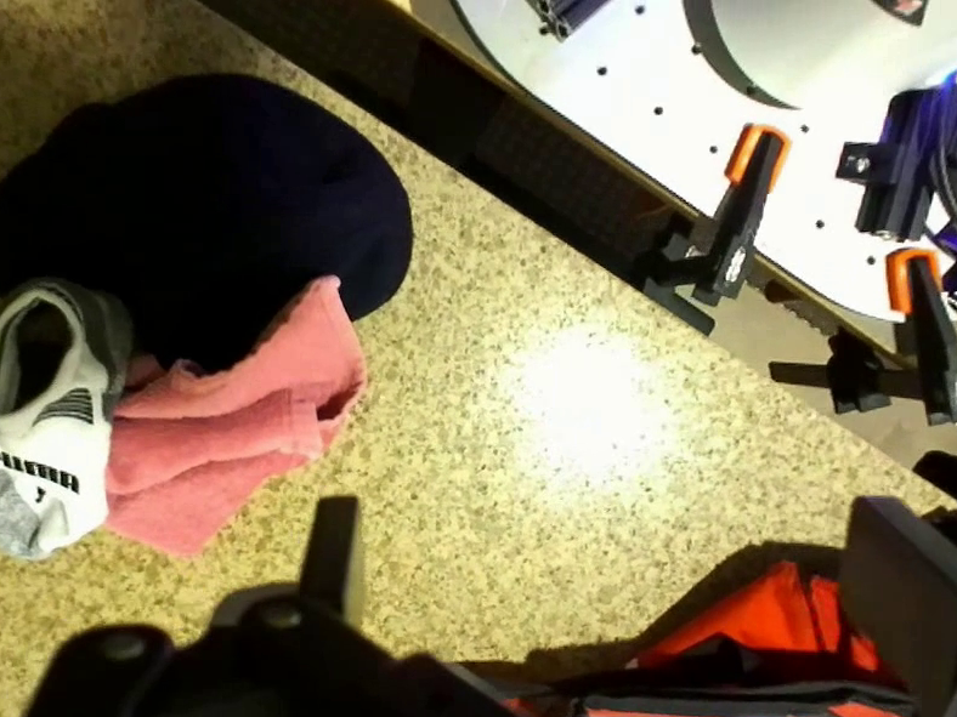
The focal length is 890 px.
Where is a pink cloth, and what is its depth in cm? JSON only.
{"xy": [230, 438], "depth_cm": 46.9}
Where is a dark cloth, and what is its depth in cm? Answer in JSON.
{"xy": [193, 206], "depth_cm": 41.7}
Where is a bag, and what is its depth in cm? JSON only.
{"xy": [752, 625], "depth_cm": 52.0}
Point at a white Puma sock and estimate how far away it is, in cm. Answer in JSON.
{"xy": [41, 426], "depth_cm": 42.3}
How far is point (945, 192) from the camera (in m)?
0.50
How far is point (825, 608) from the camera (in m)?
0.52
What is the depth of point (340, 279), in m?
0.44
